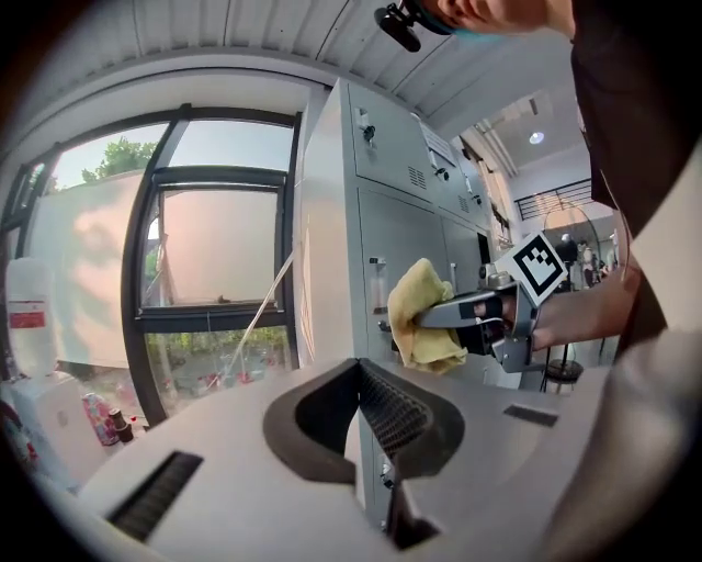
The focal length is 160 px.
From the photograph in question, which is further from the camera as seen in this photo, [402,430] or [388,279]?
[388,279]

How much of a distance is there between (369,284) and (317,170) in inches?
16.58

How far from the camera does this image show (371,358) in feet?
0.957

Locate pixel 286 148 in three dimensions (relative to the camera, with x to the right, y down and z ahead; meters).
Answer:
(-0.475, -0.935, 0.958)

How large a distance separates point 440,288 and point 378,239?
18.1 centimetres

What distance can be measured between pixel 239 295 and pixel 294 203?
609mm

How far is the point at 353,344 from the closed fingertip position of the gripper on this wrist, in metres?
0.179

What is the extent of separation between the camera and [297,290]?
741 mm

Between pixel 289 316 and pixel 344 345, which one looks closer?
pixel 344 345

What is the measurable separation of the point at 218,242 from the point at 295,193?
527 millimetres

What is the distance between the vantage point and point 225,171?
0.739 metres

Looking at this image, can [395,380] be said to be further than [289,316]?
No

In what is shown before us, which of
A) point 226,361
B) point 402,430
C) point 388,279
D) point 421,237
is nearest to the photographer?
point 402,430

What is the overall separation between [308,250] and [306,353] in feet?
1.357

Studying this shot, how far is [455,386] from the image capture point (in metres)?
0.063

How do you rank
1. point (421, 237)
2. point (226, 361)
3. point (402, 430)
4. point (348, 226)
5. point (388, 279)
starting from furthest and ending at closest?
point (226, 361)
point (421, 237)
point (388, 279)
point (348, 226)
point (402, 430)

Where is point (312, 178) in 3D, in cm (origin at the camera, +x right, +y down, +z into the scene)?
(-14.7, -36.1, 53.0)

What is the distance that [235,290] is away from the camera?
826 mm

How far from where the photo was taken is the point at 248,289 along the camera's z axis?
2.827 ft

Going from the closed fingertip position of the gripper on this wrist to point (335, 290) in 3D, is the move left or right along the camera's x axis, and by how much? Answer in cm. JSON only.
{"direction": "left", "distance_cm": 4.5}

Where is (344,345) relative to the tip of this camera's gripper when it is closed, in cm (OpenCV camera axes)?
(-2.4, 7.3, 19.2)

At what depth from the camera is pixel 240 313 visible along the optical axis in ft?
2.496

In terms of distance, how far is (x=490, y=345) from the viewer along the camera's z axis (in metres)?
0.163

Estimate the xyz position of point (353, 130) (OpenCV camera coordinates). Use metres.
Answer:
(0.001, -0.371, 0.329)

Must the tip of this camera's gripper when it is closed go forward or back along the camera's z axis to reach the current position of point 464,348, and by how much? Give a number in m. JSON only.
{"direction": "forward", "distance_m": 0.076}

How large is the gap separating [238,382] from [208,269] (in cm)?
69.3

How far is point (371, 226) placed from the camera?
321 mm
